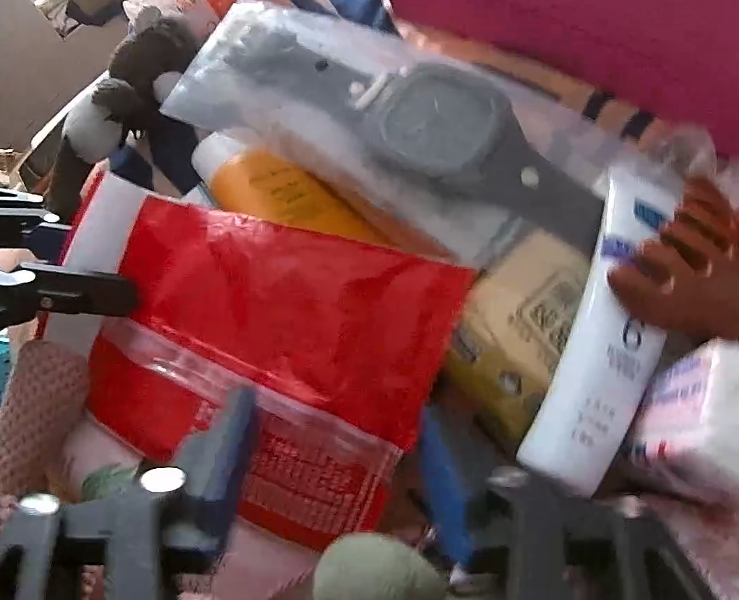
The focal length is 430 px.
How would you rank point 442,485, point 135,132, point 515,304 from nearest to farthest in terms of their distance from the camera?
point 442,485 → point 515,304 → point 135,132

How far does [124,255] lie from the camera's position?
0.144m

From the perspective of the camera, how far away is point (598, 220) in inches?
4.55

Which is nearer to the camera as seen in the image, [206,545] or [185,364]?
[206,545]

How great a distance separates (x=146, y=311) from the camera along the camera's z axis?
13.8 centimetres

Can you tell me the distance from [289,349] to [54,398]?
0.091m

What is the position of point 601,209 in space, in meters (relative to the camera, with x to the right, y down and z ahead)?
(0.071, -0.027, 0.116)

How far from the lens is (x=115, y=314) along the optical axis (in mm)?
134

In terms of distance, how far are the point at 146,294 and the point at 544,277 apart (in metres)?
0.133

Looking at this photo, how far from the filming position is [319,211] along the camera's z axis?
15.0 cm

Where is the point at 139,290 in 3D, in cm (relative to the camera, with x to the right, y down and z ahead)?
(-8.3, -0.3, 14.0)

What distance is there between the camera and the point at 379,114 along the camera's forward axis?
129 millimetres

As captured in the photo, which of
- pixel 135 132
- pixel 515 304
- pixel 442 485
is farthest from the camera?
pixel 135 132

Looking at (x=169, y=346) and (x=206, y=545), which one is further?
(x=169, y=346)

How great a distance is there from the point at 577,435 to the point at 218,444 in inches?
3.19

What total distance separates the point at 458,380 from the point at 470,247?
39mm

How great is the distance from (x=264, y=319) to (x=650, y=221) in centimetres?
11.8

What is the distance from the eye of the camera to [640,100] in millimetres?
159

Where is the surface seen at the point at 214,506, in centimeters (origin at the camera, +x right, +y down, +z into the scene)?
(-2.8, 3.8, 6.9)

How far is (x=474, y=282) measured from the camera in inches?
4.76

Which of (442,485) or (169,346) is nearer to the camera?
(442,485)

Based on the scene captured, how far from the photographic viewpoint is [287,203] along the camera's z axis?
15.1 centimetres
